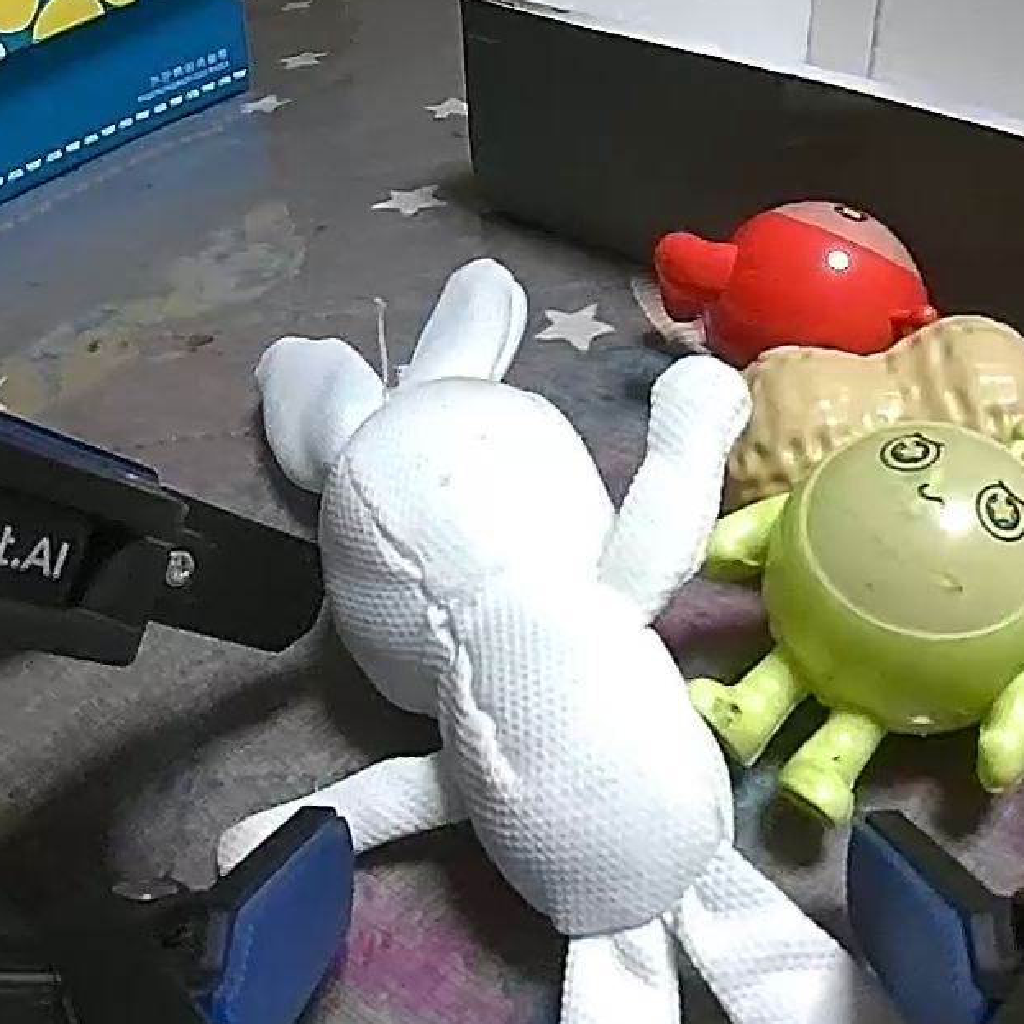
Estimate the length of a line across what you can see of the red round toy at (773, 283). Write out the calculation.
Physical size ≈ 6.1 cm
Opposite edges: (661, 293), (918, 271)
Apparent size = √((918 − 661)² + (293 − 271)²) = 258 px
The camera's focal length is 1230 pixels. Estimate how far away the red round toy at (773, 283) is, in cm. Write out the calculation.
Distance from the camera = focal length × physical size ÷ apparent size = 1230 × 6.1 ÷ 258 = 29.1 cm
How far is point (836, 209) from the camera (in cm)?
27.7
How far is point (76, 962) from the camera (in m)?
0.082
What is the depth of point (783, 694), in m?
0.202
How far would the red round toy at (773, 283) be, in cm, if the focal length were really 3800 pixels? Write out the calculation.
Distance from the camera = focal length × physical size ÷ apparent size = 3800 × 6.1 ÷ 258 = 89.8 cm
